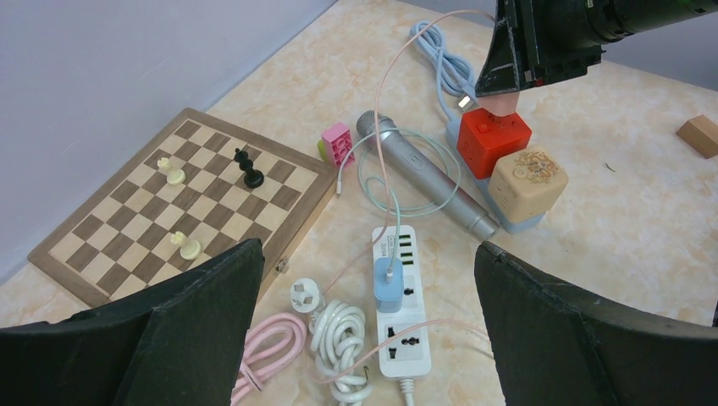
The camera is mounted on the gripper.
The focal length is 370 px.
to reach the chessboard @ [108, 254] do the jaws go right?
no

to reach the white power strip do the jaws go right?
yes

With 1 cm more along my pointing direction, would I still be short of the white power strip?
yes

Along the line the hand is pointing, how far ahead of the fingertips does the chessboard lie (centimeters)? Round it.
15 cm.

